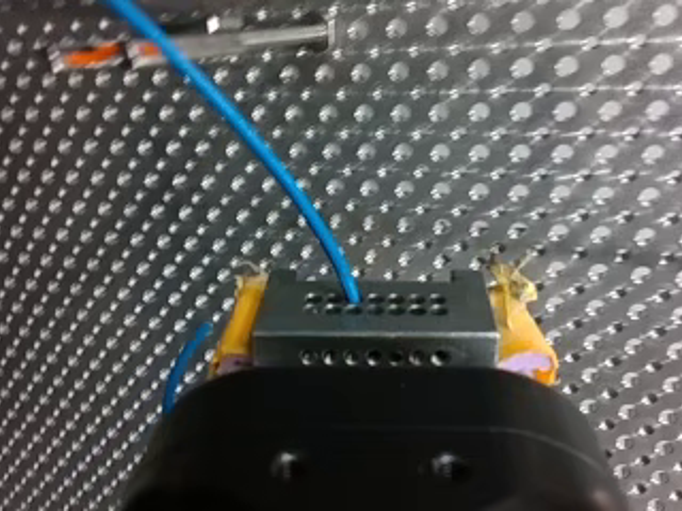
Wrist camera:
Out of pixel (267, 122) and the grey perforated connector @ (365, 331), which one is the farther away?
Pixel (267, 122)
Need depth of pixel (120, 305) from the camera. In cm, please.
47.6 centimeters
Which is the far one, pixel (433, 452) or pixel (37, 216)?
Pixel (37, 216)
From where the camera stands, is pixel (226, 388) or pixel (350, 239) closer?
Pixel (226, 388)
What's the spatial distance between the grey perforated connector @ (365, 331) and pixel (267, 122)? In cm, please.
29.4 centimeters
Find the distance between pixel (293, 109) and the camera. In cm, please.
37.2 centimeters
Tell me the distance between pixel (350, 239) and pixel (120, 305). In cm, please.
19.3 centimeters
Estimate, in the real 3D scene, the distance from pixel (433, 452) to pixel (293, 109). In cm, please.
31.9 centimeters
